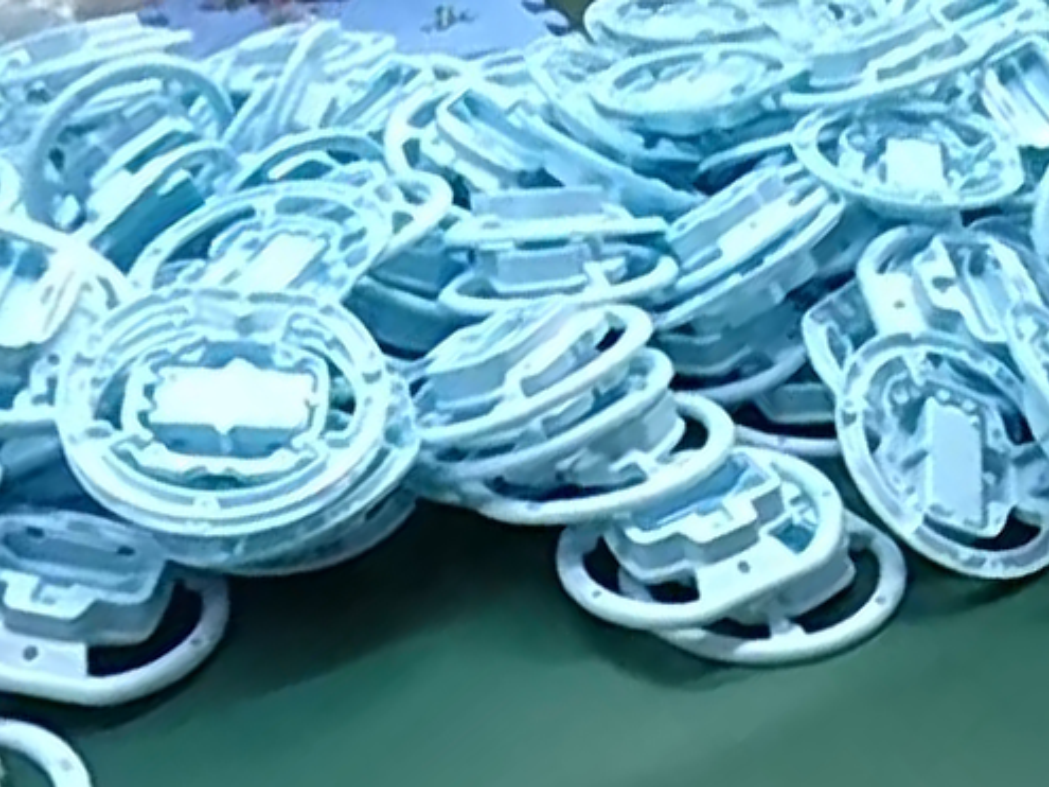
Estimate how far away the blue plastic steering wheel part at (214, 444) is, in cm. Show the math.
Endpoints: (54, 421), (413, 421)
Real size ≈ 12.6 cm
Apparent size = 413 - 54 = 359 px
Focal length ≈ 1420 px
Depth = focal length × real size / apparent size = 1420 × 12.6 / 359 = 49.8 cm
